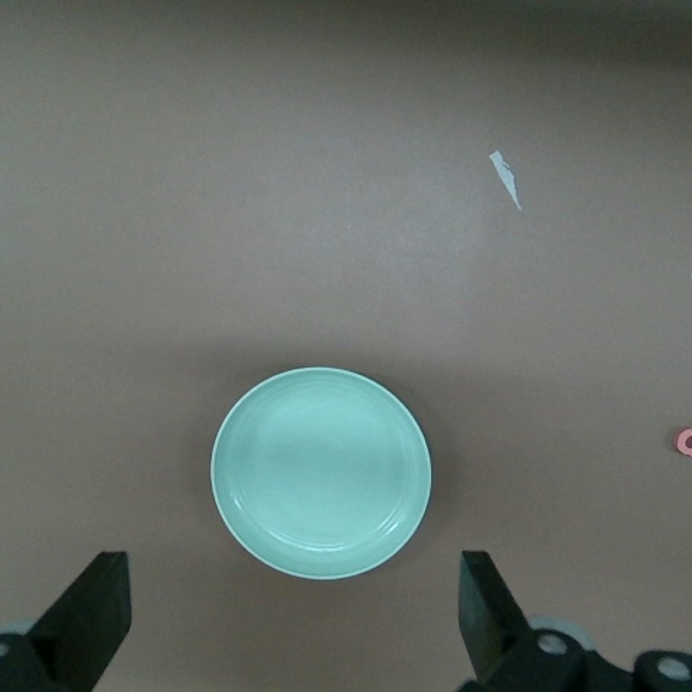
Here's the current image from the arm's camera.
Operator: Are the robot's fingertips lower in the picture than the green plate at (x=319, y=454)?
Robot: yes
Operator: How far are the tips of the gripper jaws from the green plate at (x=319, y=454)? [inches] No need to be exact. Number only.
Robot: 14
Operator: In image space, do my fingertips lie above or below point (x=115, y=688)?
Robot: above
